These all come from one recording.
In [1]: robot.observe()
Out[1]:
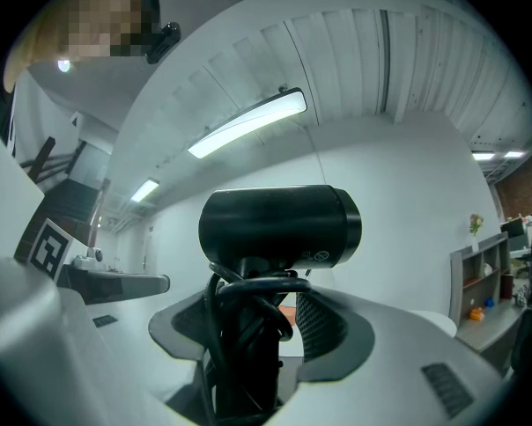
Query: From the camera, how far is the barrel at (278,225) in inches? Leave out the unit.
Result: 3.7
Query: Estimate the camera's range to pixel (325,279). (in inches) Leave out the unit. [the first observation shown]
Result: 31.0
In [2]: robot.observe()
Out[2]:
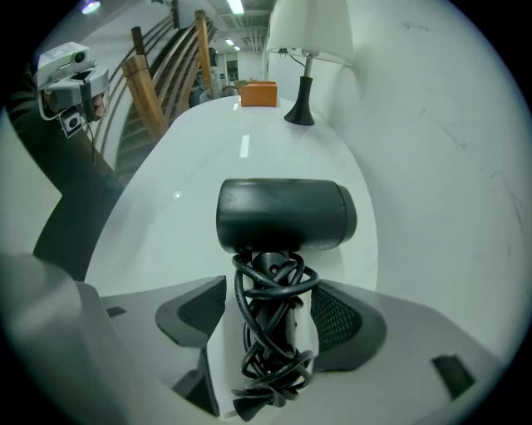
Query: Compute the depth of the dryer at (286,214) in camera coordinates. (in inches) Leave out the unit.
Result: 4.1
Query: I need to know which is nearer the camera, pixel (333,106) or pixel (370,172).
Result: pixel (370,172)
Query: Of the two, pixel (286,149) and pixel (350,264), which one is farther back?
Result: pixel (286,149)
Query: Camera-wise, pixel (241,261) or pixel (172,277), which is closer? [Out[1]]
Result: pixel (241,261)
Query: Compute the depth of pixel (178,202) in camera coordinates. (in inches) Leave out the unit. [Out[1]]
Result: 87.8
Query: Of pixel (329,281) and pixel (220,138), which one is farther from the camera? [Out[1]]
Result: pixel (220,138)
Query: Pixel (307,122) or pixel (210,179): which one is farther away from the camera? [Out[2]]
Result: pixel (307,122)
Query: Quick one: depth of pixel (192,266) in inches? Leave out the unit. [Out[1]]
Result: 64.3
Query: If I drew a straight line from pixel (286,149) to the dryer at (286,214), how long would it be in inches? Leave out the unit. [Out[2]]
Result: 8.4
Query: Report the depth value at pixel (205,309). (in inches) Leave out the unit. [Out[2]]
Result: 2.7
